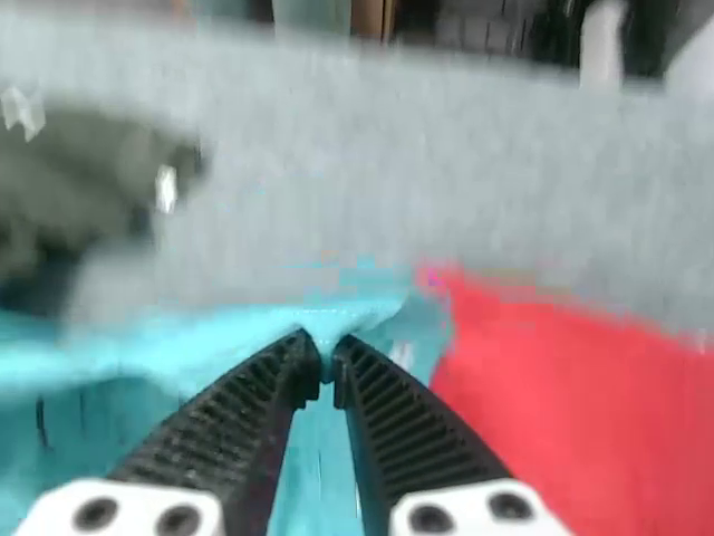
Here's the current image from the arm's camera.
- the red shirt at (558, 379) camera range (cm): 28.5
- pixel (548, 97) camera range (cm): 34.4
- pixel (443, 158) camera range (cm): 33.4
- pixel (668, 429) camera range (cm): 28.1
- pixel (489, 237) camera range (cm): 32.0
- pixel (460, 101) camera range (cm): 34.4
